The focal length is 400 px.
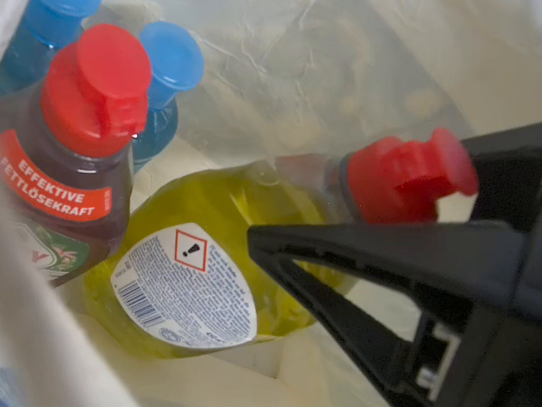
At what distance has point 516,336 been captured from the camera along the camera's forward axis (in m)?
0.101

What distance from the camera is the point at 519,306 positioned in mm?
99

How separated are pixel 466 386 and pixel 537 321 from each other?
0.085ft

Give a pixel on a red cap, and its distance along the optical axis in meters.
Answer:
[97,92], 0.093 meters

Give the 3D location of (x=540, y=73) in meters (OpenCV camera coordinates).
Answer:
(0.115, -0.055, 0.226)

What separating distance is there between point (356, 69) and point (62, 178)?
0.189 m

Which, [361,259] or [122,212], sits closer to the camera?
[361,259]

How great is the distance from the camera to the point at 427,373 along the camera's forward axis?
13.6 centimetres

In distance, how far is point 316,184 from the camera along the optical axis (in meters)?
0.152

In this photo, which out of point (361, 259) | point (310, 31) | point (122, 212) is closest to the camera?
point (361, 259)

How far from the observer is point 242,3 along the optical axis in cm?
21.3

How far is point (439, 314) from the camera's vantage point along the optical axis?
111 mm

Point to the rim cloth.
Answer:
[70,346]

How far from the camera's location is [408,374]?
0.138 metres

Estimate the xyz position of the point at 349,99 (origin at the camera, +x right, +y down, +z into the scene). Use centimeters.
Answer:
(4.3, -5.9, 26.8)

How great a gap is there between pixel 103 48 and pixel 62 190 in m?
0.046

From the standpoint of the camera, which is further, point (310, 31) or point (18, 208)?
point (310, 31)

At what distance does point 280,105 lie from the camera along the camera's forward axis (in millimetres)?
277

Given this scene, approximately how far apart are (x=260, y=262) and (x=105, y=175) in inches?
2.70

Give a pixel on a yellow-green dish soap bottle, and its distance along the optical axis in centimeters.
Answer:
(205, 223), 16.8 centimeters
